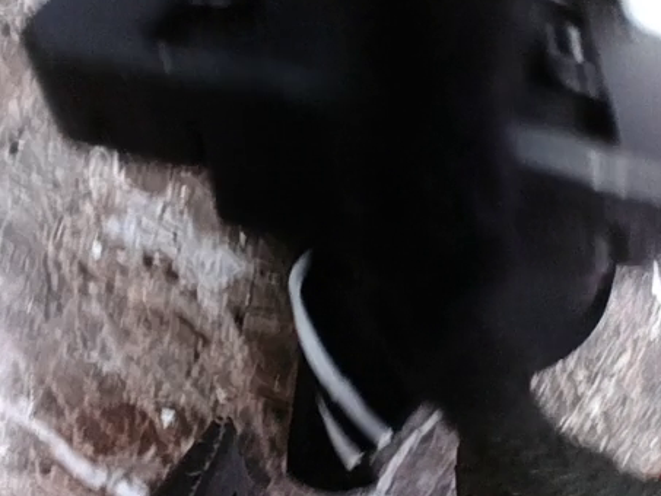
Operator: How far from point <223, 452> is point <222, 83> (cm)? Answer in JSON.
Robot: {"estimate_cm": 7.5}
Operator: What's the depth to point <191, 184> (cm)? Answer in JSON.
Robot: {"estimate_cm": 13.1}
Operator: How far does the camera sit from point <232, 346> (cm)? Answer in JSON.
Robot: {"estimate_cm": 13.4}
